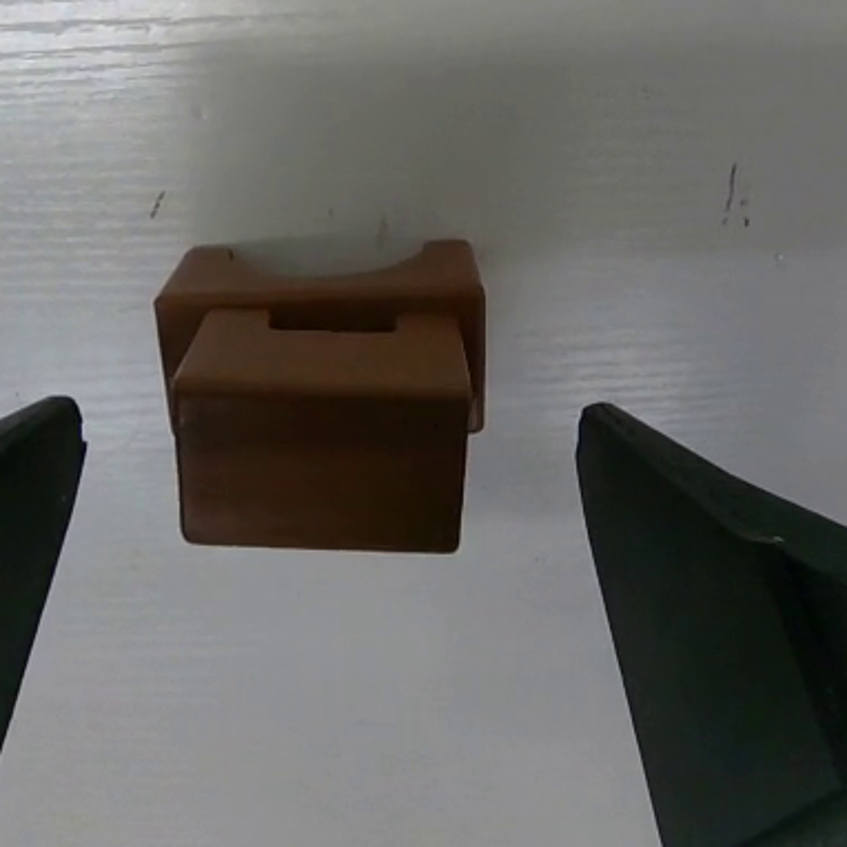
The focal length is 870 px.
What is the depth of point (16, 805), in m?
0.246
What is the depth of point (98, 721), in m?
0.233
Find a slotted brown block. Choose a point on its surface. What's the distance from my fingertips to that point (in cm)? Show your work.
Where the fingertips would meet: at (324, 420), depth ≈ 14.9 cm
Slotted brown block: at (322, 393), depth ≈ 13.1 cm
Ahead = object depth − fingertip depth = 13.1 − 14.9 = -1.8 cm
Right of the fingertips ≈ 0.0 cm
Down from the fingertips ≈ -0.6 cm
Distance = √(ahead² + right² + down²) = √((-1.8)² + 0.0² + (-0.6)²) = 1.9 cm
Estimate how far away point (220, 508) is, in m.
0.139
